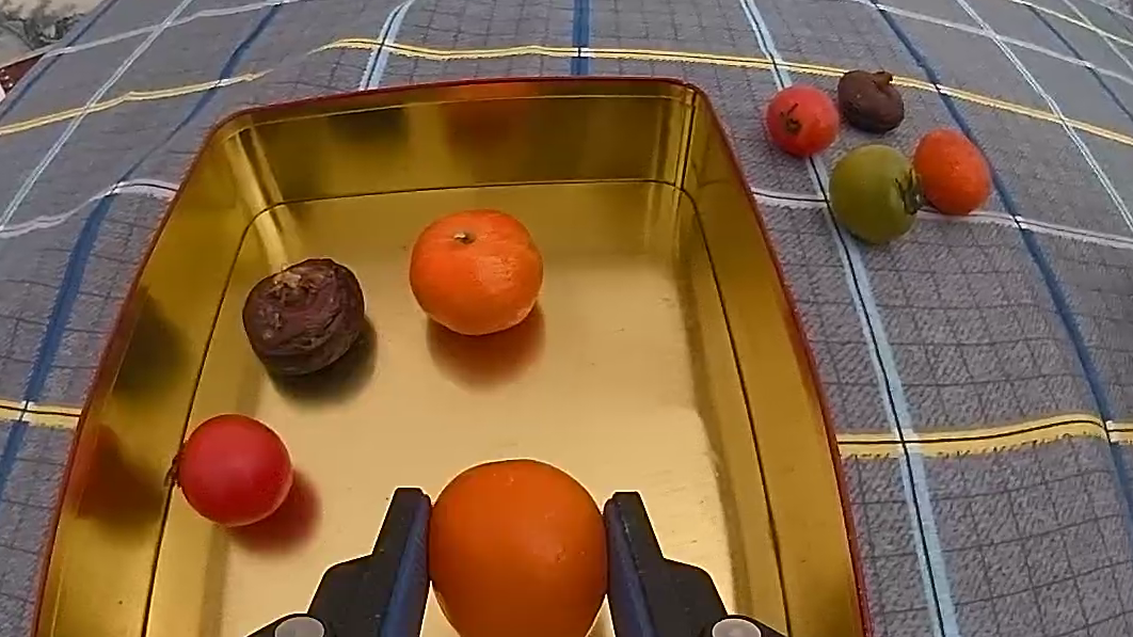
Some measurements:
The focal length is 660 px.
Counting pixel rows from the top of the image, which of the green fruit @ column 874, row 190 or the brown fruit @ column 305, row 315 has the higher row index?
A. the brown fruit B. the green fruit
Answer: A. the brown fruit
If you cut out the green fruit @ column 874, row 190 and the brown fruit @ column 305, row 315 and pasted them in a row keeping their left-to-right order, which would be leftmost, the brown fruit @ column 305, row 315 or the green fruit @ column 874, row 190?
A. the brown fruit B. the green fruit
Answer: A. the brown fruit
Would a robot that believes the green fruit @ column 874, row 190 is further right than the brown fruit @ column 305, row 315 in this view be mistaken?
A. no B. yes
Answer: A. no
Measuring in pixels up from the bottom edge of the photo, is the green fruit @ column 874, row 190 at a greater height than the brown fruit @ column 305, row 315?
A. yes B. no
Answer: A. yes
